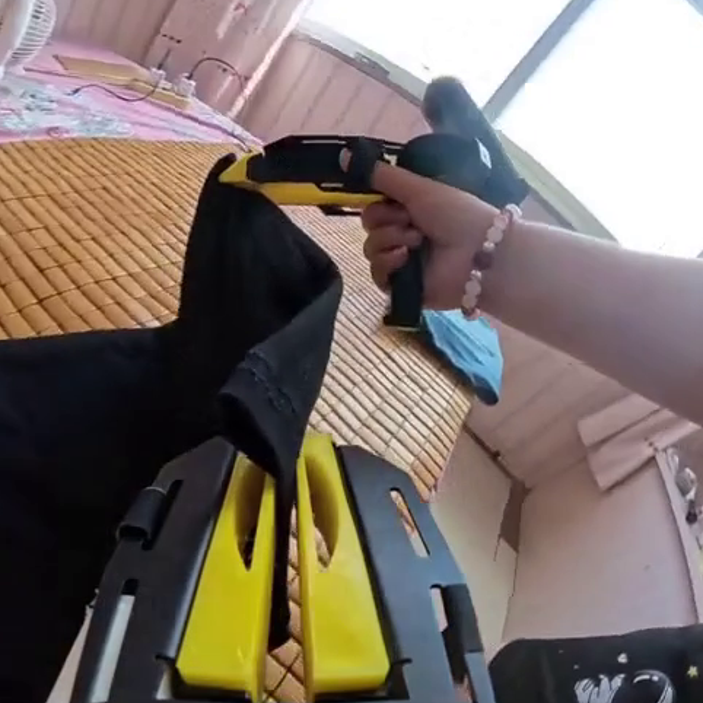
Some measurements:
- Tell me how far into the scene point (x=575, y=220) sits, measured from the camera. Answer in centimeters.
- Maybe 132.9 centimeters.
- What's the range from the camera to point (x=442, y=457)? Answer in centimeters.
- It's about 51.0 centimeters away.
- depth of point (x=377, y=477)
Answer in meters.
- 0.098 meters or so.
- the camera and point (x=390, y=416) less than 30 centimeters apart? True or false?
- false
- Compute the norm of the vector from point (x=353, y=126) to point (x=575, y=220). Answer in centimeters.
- Around 84.2 centimeters.
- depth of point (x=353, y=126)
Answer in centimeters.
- The camera is 141.1 centimeters from point (x=353, y=126).
